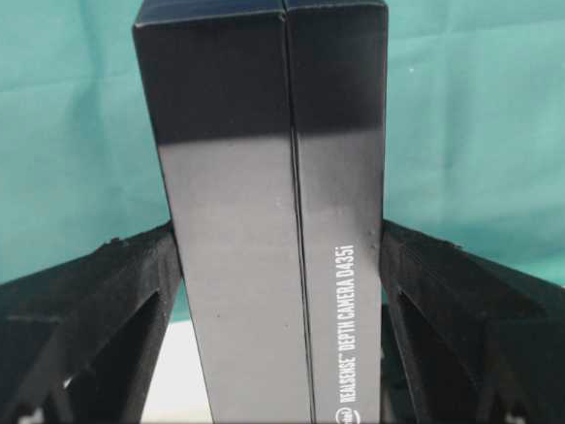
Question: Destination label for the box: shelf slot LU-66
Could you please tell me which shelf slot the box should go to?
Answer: The box should go to shelf slot LU-66.

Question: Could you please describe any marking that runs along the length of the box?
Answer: White lettering runs along one face of the box, reading "REALSENSE DEPTH CAMERA D435i".

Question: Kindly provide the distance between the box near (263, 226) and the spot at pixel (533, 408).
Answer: That's roughly 0.081m.

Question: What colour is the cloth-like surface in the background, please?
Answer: Teal green

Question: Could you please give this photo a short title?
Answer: Camera box between gripper fingers

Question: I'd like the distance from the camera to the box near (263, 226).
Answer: Approximately 0.152m.

